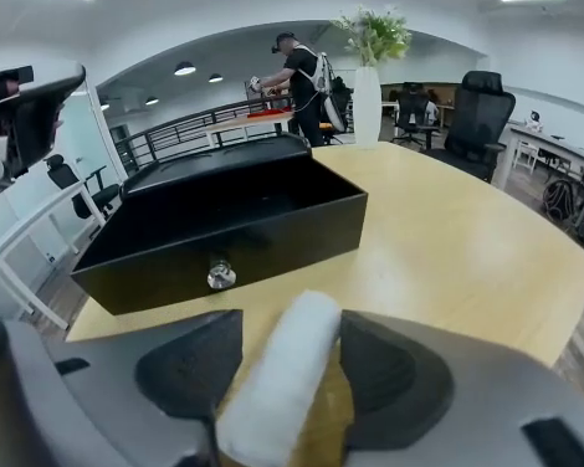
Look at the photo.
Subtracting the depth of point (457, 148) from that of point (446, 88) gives 2.2 meters.
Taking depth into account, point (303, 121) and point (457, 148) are 1.5 meters apart.
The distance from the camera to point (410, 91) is 2.0 meters.
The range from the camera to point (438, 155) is 1.2 meters.
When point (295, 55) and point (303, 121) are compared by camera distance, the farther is point (303, 121).
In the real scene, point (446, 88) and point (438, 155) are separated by 5.0 meters, point to point.
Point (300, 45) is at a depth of 1.3 meters.
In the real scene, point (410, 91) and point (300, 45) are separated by 1.8 meters, point to point.
